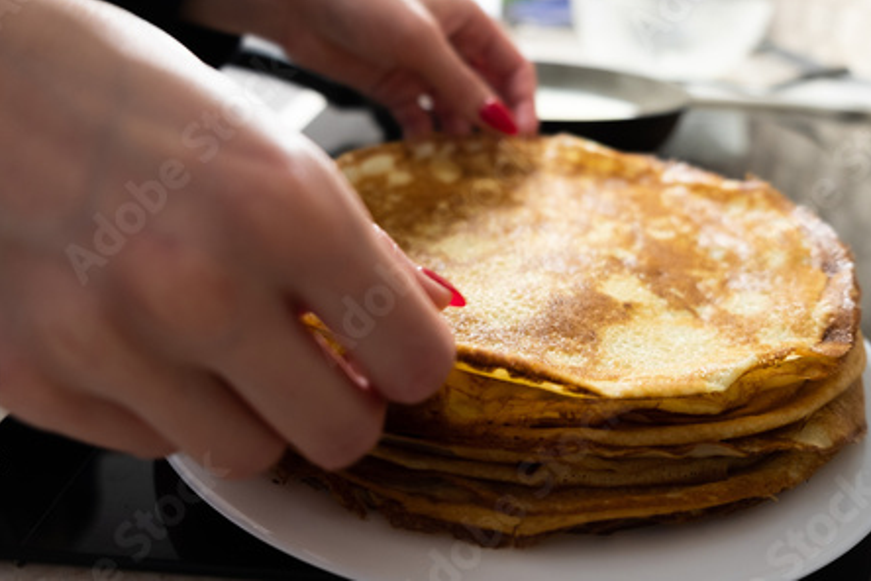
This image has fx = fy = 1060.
1. Please identify which of the top pancake at pixel (614, 265) and the golden brown crepe at pixel (605, 340) is nearest the camera.
the golden brown crepe
2. Please identify which of point (636, 460) and point (51, 85) is nearest the camera.
point (51, 85)
3. distance from camera to point (110, 42)? (Unit: inches)
10.0 inches
4. camera to point (40, 307) distance pls
(Unit: inches)
9.7 inches
